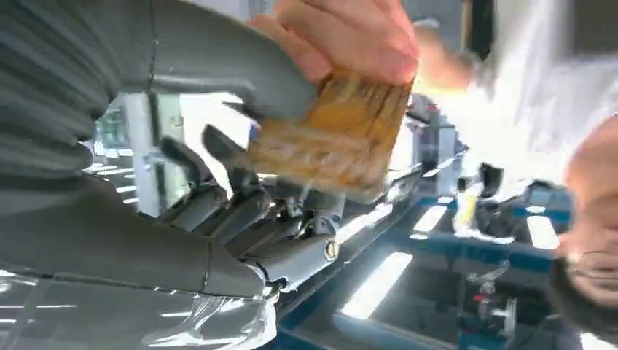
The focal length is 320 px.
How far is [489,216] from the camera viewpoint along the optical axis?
1.802 m

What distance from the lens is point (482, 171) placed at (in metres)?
1.621

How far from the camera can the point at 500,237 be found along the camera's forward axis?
1823mm

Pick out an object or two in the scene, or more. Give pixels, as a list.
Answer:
- card (335, 138)
